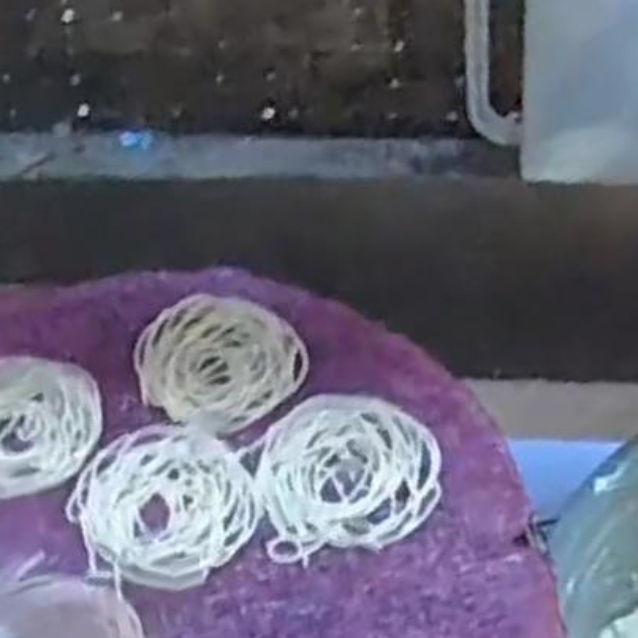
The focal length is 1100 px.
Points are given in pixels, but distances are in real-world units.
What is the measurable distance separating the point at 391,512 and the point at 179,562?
0.096 m

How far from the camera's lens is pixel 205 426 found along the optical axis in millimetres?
513

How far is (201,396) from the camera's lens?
0.526 m

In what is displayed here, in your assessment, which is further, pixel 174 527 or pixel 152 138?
pixel 152 138

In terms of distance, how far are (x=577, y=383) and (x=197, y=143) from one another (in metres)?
0.336

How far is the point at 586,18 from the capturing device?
0.706 metres

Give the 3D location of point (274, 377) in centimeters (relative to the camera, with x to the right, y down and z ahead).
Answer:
(-2.2, 2.8, 53.2)

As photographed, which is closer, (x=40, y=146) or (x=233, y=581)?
(x=233, y=581)

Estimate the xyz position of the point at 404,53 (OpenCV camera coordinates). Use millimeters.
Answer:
(59, -187, 790)

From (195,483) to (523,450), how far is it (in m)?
0.325

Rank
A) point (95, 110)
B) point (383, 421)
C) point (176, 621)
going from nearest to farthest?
1. point (176, 621)
2. point (383, 421)
3. point (95, 110)

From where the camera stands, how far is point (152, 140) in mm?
847

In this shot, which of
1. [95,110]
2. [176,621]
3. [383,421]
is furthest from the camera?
[95,110]

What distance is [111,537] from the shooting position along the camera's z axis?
474 millimetres

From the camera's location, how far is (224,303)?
22.02 inches

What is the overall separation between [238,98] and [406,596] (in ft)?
1.547

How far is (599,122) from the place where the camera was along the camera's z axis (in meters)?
0.761

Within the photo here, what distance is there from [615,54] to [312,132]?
229mm

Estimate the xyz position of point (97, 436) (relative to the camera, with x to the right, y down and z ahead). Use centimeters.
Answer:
(-10.5, 5.6, 51.3)

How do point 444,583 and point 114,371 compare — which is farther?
point 114,371

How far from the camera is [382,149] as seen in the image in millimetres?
843

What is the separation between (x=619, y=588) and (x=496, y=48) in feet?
1.113

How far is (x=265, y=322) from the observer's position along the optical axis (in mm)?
551
